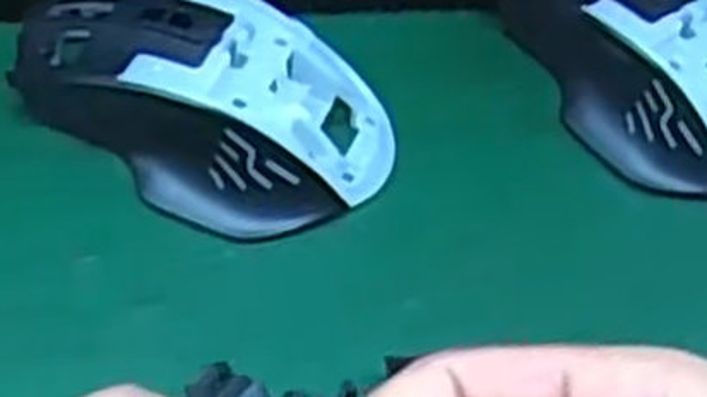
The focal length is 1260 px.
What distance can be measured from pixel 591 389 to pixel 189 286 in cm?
16.2

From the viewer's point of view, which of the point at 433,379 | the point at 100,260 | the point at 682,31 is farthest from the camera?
the point at 682,31

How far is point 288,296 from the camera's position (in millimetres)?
354

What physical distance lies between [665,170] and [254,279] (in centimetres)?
13.7

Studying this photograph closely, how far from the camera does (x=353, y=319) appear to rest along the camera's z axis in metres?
0.352

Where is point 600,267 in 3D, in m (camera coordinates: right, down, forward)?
(0.074, 0.021, 0.378)

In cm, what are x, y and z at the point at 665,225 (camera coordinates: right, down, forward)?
(9.7, 0.8, 39.2)

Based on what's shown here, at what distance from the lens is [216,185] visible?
14.32 inches

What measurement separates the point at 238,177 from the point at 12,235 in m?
0.065

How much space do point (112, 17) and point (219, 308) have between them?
94 mm

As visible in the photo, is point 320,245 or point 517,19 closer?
point 320,245

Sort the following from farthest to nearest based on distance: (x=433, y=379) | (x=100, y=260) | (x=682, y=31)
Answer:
(x=682, y=31), (x=100, y=260), (x=433, y=379)

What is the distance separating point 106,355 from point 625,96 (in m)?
0.180

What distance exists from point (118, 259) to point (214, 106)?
0.050m

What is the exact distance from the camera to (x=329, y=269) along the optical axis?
0.361m

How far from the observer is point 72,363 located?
1.094 ft

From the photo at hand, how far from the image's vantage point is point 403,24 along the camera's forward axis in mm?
426

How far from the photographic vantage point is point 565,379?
0.217m

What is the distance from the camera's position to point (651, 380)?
8.45 inches

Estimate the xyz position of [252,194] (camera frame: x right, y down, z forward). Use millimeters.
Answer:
(-29, -1, 364)

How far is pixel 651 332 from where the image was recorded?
36.9 centimetres

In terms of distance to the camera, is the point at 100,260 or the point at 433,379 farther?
the point at 100,260

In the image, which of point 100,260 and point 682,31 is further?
point 682,31
